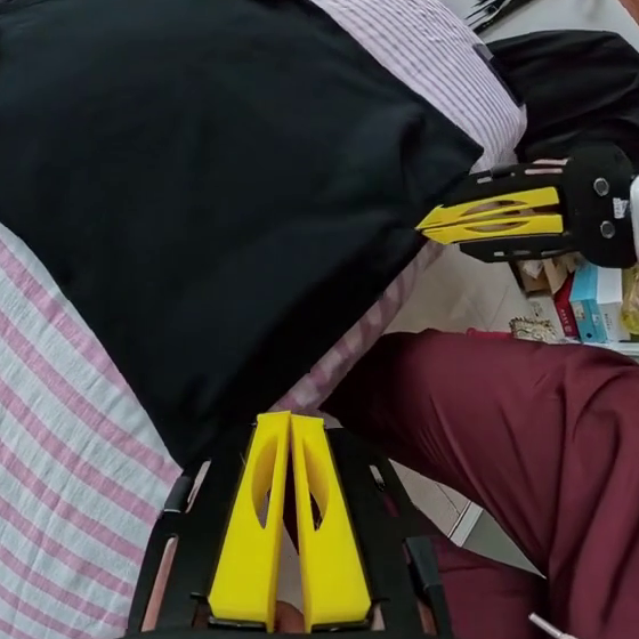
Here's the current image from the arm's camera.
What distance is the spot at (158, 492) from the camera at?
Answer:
19.5 cm
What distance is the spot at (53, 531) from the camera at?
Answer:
14.6 cm
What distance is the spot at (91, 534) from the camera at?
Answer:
16.0 cm
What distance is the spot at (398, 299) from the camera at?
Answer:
35.8 cm
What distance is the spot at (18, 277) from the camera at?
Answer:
18.0 cm
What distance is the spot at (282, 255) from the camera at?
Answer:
27.2 cm
